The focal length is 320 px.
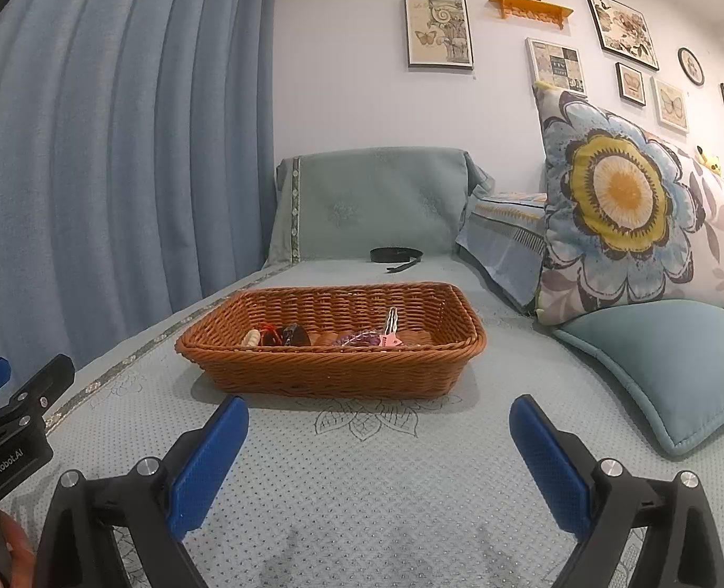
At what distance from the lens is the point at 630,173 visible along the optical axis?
30.7 centimetres

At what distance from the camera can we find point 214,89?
81.8 centimetres

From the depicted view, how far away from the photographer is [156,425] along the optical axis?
242 mm

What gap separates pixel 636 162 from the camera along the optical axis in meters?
0.303

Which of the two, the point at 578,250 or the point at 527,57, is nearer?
the point at 578,250

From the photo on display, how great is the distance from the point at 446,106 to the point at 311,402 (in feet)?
4.612

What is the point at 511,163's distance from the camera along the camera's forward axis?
127.1 cm

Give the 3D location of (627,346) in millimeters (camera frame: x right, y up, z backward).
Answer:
(291, -53, -265)

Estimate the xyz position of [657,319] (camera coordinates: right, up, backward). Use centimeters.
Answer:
(34.6, -2.4, -26.3)

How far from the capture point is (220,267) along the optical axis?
98.0 centimetres

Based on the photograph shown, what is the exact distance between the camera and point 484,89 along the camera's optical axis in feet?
3.910

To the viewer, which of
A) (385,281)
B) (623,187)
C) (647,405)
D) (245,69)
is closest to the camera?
(647,405)

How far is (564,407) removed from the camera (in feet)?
0.813

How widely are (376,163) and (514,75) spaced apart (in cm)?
83.1

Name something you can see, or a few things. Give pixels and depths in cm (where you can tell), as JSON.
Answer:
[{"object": "dark clip", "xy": [294, 334], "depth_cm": 30.3}, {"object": "cream hair tie", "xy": [253, 338]}, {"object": "brown wicker basket", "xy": [330, 369], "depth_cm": 26.1}, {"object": "pink hair clip", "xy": [391, 330], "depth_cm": 32.1}, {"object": "flowered cushion", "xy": [631, 206], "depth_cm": 31.1}, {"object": "plain blue cushion", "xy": [694, 369]}]

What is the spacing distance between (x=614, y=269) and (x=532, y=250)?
207mm

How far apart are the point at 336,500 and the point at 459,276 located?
0.729 m

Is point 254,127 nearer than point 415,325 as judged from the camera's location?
No
